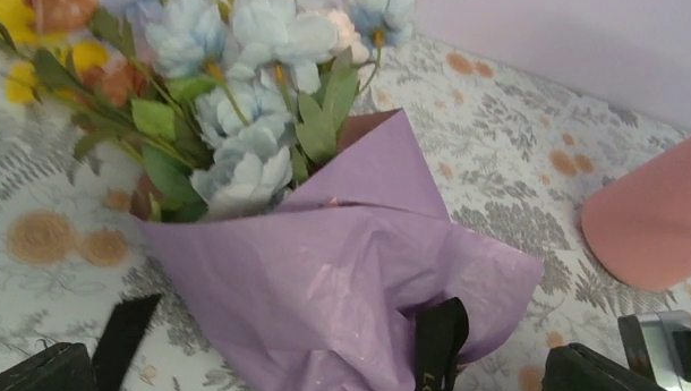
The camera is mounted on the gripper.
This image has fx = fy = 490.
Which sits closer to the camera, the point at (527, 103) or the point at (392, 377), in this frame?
the point at (392, 377)
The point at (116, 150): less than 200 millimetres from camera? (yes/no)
no
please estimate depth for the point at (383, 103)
540 millimetres
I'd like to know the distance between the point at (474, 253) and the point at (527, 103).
428 millimetres
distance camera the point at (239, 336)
282 millimetres
